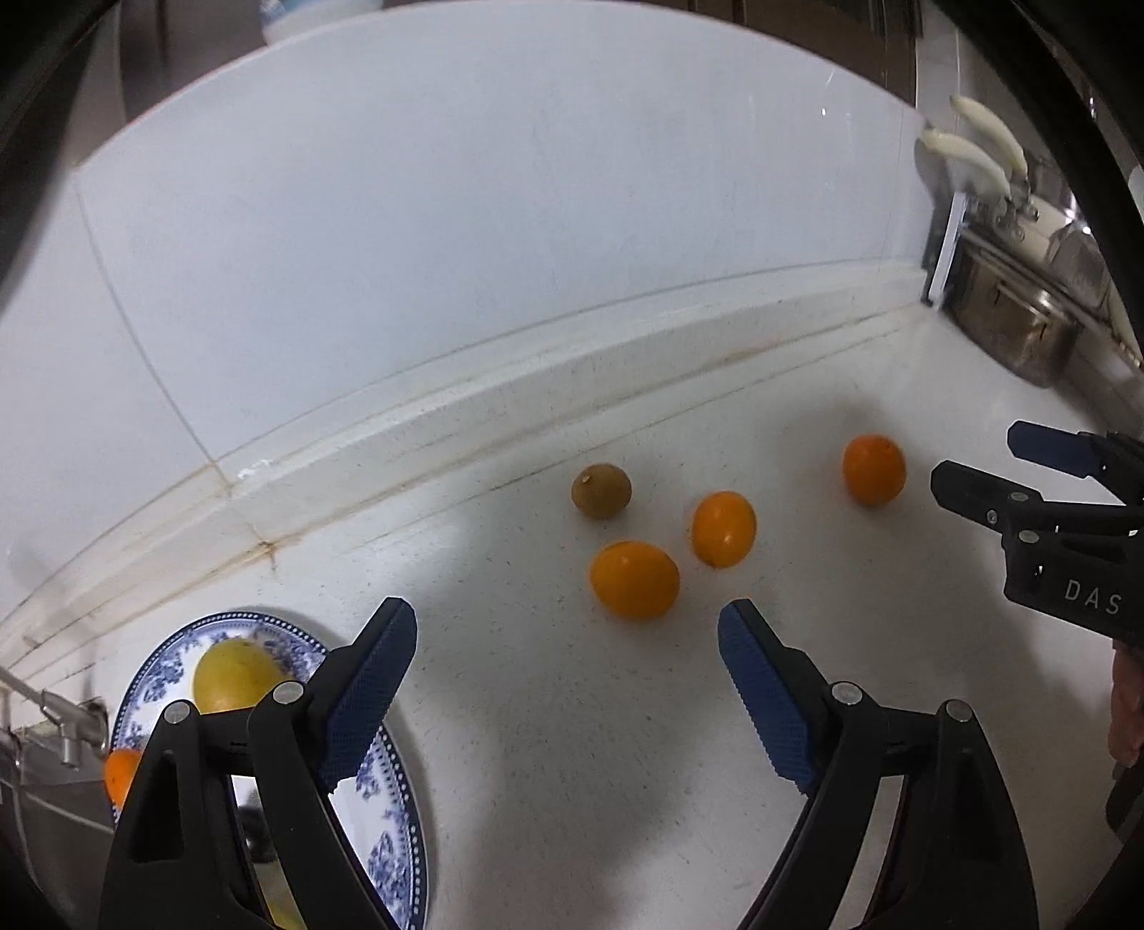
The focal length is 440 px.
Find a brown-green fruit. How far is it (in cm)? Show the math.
Position in the image: (600, 491)
Edge pixels: (580, 513), (623, 470)
Span in pixels = √((623 − 580)² + (513 − 470)²) = 61 px
Physical span ≈ 2.8 cm
Distance = focal length × physical span / span in pixels = 440 × 2.8 / 61 = 20.2 cm
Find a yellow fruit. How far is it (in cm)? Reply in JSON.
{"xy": [233, 674], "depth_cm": 12.3}
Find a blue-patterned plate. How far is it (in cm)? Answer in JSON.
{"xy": [401, 816], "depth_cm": 11.6}
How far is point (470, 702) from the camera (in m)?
0.160
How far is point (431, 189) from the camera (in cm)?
15.3
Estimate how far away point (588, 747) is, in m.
0.145
